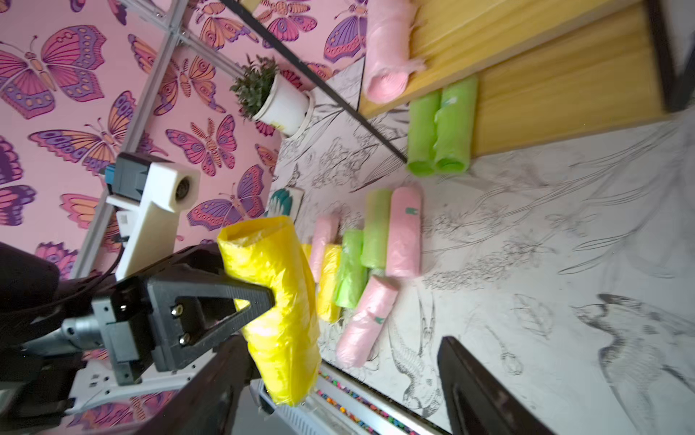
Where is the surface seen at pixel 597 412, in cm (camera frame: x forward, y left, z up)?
(23.6, -24.8, -18.0)

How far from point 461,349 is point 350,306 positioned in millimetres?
364

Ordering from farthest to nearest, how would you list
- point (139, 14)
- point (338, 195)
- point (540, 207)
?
point (139, 14), point (338, 195), point (540, 207)

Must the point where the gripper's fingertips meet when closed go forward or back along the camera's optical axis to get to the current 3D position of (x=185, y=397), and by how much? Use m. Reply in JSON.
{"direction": "back", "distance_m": 0.028}

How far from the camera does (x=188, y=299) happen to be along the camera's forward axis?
6.95 inches

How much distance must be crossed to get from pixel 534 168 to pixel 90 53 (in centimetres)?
98.4

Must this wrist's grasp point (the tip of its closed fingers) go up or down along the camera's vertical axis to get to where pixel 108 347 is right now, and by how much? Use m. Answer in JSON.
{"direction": "down", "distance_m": 0.029}

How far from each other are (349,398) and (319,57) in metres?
0.814

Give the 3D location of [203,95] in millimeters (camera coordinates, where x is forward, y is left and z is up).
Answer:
(788, 443, 352)

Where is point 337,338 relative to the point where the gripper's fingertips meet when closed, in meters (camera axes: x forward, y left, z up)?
(0.384, 0.007, -0.177)

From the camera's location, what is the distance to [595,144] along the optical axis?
0.288 m

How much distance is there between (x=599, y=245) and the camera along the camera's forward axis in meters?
0.264

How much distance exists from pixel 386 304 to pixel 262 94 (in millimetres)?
622

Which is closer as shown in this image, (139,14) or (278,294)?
(278,294)

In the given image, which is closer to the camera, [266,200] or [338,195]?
[338,195]

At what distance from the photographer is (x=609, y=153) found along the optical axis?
27.8 centimetres

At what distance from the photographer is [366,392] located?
1.329 ft

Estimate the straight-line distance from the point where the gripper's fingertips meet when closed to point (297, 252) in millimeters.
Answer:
106

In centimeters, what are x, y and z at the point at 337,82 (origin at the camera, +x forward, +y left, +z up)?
(73.1, 1.1, 36.3)

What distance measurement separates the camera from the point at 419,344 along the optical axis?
1.208 ft

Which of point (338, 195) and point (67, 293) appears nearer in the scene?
point (67, 293)

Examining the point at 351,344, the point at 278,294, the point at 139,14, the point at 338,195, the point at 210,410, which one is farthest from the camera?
the point at 139,14

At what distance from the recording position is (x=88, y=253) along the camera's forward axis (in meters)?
0.583

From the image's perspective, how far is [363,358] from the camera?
398 millimetres

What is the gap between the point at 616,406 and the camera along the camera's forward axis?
229mm

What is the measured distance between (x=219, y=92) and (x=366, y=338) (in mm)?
842

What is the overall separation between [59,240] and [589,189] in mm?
985
